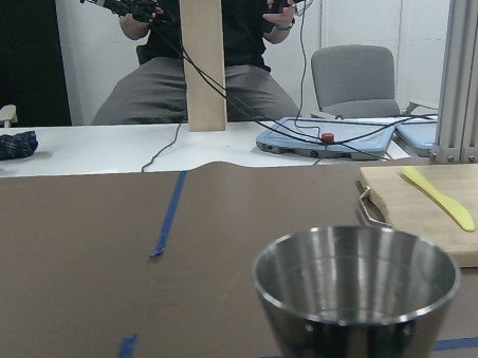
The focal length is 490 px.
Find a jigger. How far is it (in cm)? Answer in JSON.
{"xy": [355, 297], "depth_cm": 14.4}
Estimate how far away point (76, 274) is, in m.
0.440
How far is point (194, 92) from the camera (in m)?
1.246
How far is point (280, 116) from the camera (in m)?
1.442
